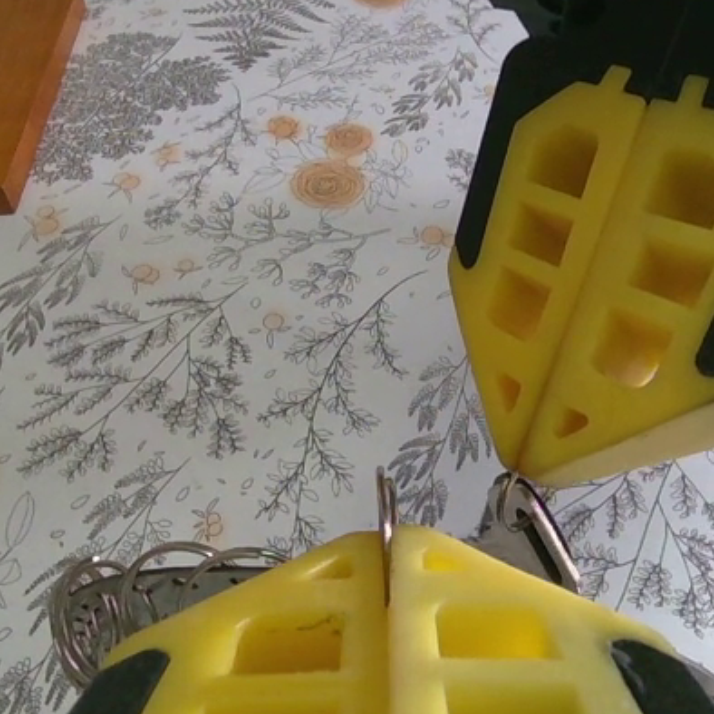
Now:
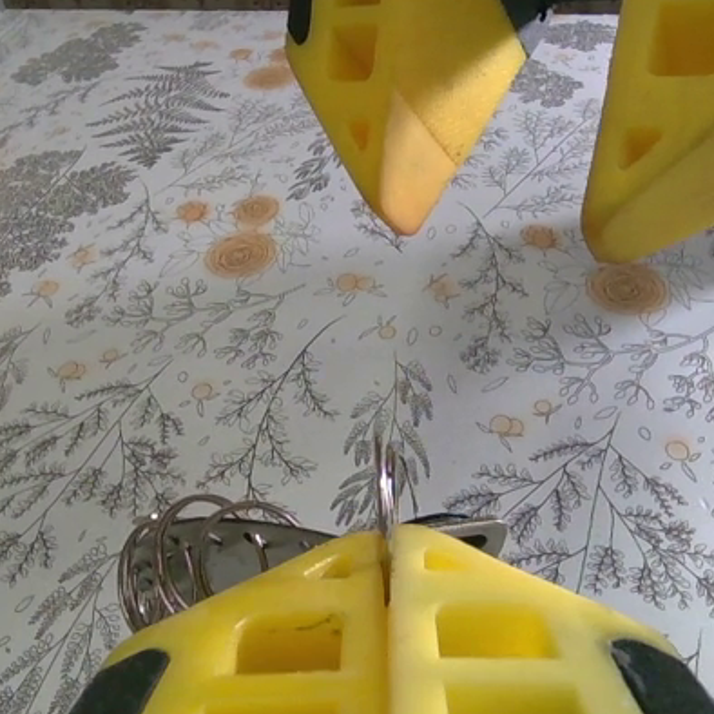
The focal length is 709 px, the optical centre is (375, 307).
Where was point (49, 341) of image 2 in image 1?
[126, 238]
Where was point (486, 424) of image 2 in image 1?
hidden
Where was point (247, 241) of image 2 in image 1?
[335, 171]
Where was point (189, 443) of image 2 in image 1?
[255, 372]
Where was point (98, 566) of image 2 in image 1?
[154, 479]
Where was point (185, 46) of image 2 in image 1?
out of view
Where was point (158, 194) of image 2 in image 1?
[250, 102]
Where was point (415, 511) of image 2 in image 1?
[471, 489]
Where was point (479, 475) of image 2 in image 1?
hidden
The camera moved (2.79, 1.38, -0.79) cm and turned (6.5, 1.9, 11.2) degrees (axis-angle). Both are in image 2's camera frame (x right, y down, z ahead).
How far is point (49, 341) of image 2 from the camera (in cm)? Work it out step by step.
Match in image 1: (126, 238)
Lens distortion: small
With the camera's turn undone = (126, 238) rotated by (-6.5, -1.9, -11.2) degrees = (99, 370)
Parallax in x = 99 - 49 = 50 px
Pixels from centre = 99 - 375 = -276 px
Depth = (focal length × move right - pixels from centre × move ahead) / parallax = (709 × 2.79 - (-276) × (-0.79)) / 50 = (1978.11 - 218.04) / 50 = 1760.07 / 50 = 35.2 cm
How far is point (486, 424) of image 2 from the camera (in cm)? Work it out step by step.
Match in image 1: hidden, so can't triangulate
Depth by eye ≈ 29.4 cm
